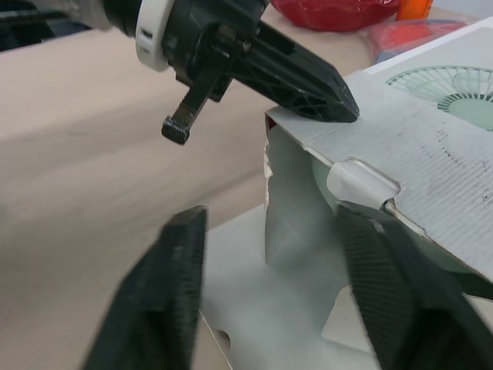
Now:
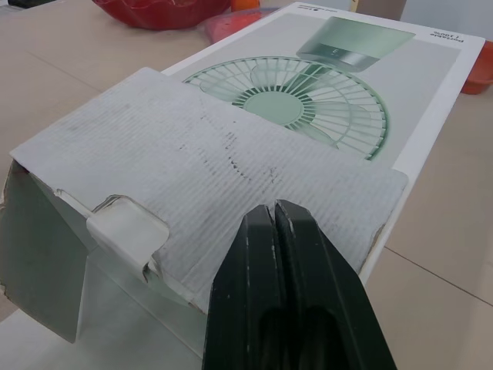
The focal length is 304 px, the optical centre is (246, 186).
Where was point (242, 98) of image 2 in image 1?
[446, 101]
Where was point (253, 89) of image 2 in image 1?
[456, 95]
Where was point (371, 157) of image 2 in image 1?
out of view
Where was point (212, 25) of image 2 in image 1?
[378, 32]
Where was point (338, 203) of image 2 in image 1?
out of view
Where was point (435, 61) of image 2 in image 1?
out of view
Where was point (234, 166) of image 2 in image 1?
[448, 155]
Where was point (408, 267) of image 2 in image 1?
out of view
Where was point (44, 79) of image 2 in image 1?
hidden
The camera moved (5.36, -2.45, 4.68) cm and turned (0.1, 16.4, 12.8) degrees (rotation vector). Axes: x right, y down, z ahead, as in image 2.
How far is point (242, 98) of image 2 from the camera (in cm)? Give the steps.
Match in image 1: (446, 101)
Lens distortion: small
Without the rotation = (446, 101) rotated by (-0.1, -16.4, -12.8) degrees = (319, 83)
Parallax in x = 319 − 242 = 77 px
Pixels from centre = 319 − 246 = 73 px
Depth = (focal length × move right − pixels from centre × move ahead) ÷ parallax = (304 × 5.36 − 73 × 4.68) ÷ 77 = (1629.44 − 341.64) ÷ 77 = 1287.8 ÷ 77 = 16.7 cm
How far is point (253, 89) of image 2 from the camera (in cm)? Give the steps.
Match in image 1: (456, 95)
Lens distortion: small
Without the rotation = (456, 95) rotated by (-0.1, -16.4, -12.8) degrees = (326, 77)
Parallax in x = 326 − 253 = 73 px
Pixels from centre = 326 − 246 = 80 px
Depth = (focal length × move right − pixels from centre × move ahead) ÷ parallax = (304 × 5.36 − 80 × 4.68) ÷ 73 = (1629.44 − 374.4) ÷ 73 = 1255.04 ÷ 73 = 17.2 cm
